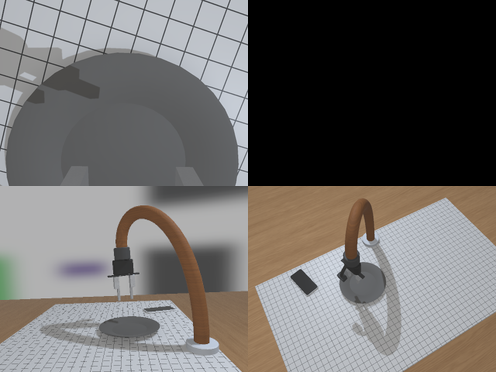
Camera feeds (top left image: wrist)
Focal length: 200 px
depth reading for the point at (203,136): 19.5 centimeters
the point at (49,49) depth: 19.3 centimeters
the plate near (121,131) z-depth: 20.1 centimeters
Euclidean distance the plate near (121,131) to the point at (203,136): 8.1 centimeters
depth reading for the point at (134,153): 20.4 centimeters
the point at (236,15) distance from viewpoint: 18.9 centimeters
